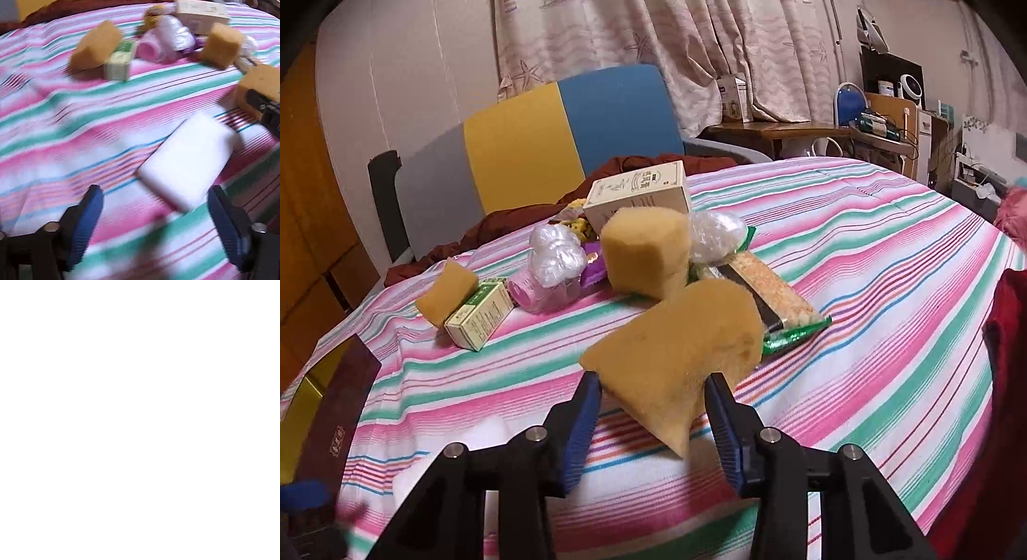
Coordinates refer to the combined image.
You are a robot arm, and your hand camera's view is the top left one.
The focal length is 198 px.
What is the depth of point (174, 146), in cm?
18.7
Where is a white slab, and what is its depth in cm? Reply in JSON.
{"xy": [191, 157], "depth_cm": 18.2}
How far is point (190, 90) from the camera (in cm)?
25.9
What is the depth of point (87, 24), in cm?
35.8
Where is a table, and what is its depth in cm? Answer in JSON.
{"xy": [31, 116], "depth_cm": 20.8}
